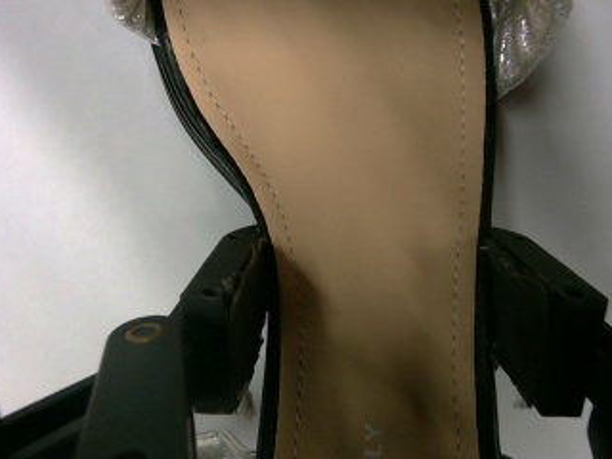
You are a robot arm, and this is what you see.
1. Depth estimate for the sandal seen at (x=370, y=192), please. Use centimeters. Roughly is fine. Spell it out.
nine centimetres
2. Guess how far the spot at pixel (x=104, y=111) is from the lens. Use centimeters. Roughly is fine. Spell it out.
twelve centimetres
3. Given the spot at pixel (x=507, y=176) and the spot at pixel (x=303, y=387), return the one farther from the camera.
the spot at pixel (x=507, y=176)
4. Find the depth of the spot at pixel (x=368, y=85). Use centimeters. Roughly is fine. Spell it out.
nine centimetres
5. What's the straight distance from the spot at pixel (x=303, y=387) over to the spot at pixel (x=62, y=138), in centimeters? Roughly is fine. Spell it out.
ten centimetres
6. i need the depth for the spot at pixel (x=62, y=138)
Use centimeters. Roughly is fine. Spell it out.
twelve centimetres
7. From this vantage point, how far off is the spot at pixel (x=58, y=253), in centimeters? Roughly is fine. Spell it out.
thirteen centimetres
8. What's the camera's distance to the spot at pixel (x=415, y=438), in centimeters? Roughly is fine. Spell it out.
eight centimetres
